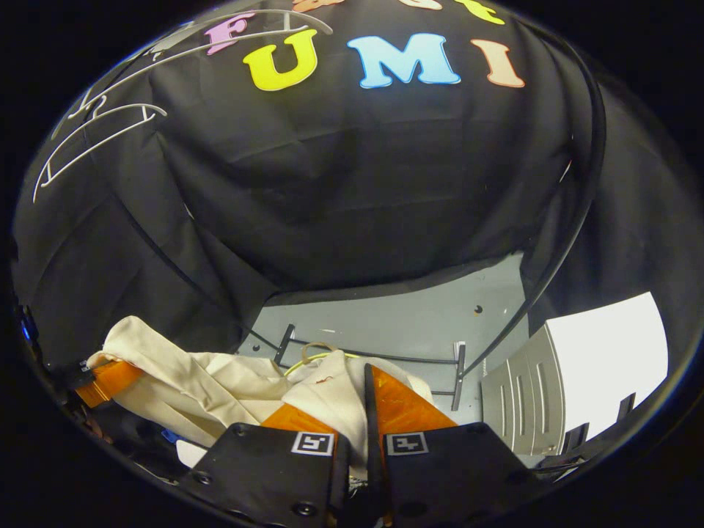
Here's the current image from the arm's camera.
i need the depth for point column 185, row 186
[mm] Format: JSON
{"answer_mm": 753}

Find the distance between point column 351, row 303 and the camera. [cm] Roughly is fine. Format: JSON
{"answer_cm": 129}

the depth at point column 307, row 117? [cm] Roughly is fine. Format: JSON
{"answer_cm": 63}

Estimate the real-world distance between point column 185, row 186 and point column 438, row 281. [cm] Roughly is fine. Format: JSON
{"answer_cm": 140}

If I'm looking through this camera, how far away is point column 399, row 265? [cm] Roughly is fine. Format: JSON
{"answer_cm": 120}

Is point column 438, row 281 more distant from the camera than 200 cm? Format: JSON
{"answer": false}

